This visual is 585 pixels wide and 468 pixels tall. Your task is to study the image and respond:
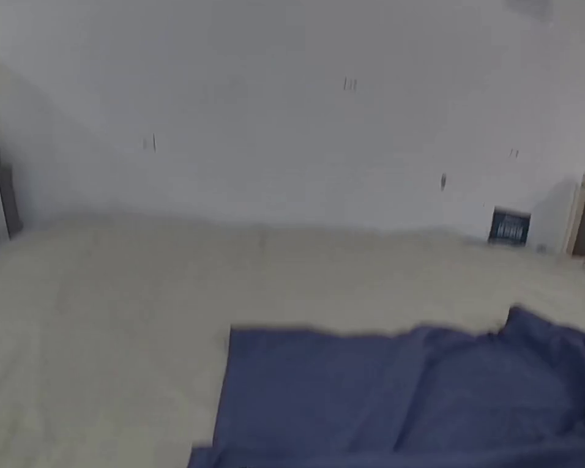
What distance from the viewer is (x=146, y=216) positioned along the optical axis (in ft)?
3.63

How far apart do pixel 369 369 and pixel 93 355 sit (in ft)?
1.18

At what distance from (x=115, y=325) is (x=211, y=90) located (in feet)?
2.82

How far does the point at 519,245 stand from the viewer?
1.16 metres

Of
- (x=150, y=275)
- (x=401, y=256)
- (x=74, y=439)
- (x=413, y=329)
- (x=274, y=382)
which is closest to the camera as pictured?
(x=74, y=439)

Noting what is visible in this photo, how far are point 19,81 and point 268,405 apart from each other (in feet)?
4.81

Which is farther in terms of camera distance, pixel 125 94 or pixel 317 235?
pixel 125 94

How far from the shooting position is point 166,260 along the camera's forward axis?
2.326 ft

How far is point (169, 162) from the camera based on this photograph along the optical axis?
1.12 meters

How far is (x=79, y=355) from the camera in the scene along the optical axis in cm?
37.5

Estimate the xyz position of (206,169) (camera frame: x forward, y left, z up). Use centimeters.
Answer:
(113.1, 27.8, 22.3)

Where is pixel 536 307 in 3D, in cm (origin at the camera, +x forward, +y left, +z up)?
(62.1, -52.6, -12.0)

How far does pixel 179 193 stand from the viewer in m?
1.15

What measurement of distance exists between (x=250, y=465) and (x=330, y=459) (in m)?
0.07

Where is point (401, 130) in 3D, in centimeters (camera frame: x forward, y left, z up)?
(109.8, -35.7, 35.1)

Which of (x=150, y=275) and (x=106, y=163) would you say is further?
(x=106, y=163)

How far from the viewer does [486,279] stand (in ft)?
2.44

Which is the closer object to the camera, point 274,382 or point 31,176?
point 274,382

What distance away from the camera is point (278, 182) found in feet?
3.75

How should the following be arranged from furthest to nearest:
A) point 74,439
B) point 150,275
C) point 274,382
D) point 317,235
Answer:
1. point 317,235
2. point 150,275
3. point 274,382
4. point 74,439

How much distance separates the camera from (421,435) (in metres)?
0.30

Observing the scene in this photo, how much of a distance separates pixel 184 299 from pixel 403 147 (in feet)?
2.89

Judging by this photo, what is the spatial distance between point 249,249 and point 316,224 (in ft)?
1.39
